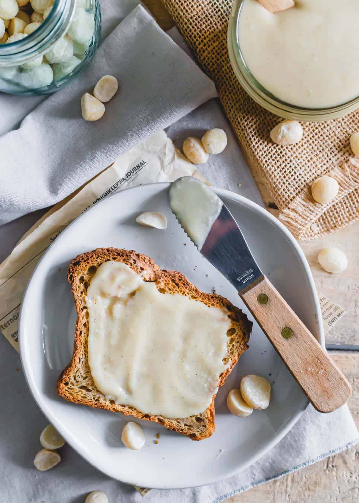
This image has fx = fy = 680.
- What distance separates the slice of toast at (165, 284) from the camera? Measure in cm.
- 45.0 centimetres
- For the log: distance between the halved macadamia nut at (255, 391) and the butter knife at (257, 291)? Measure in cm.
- 7.0 centimetres
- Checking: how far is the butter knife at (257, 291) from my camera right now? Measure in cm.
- 44.5 centimetres
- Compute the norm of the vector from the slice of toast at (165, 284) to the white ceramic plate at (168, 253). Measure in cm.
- 3.1 centimetres
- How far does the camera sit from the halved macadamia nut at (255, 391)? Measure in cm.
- 46.1 centimetres
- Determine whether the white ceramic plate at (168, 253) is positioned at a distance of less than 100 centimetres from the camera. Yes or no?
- yes
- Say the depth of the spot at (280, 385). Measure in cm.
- 46.8 centimetres
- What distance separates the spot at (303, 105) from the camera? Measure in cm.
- 42.7 centimetres
